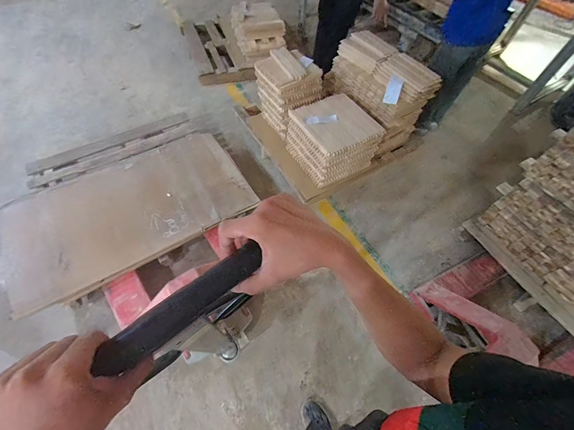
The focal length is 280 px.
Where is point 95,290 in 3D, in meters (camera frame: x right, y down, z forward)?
(-0.983, 0.386, 1.426)

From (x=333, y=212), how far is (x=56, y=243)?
1553mm

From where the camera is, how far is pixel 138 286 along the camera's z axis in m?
1.376

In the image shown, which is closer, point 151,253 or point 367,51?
point 151,253

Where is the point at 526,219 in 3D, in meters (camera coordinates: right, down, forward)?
(1.251, 0.022, 1.453)

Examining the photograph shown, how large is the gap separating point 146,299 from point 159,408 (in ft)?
1.574

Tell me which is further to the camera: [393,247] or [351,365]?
[393,247]

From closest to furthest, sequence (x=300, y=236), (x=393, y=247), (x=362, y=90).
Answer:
(x=300, y=236) → (x=393, y=247) → (x=362, y=90)

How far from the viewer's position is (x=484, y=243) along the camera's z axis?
164.4 centimetres

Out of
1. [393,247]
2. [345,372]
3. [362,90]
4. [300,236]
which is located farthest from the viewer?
[362,90]

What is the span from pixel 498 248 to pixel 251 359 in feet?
4.897

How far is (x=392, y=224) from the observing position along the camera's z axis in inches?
72.28

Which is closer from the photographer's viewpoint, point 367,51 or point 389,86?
point 389,86

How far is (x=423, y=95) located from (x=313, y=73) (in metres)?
0.692

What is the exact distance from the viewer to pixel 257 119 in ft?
7.088

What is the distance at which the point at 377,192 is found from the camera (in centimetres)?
191.3

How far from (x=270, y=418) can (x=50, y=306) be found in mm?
1133

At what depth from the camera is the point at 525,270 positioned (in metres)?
1.532

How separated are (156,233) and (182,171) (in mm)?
441

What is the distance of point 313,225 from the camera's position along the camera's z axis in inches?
11.58

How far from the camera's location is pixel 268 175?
206.7cm

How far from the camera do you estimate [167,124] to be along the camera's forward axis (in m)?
2.061

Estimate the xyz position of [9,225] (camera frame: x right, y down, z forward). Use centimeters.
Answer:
(-155.5, 5.9, 155.9)
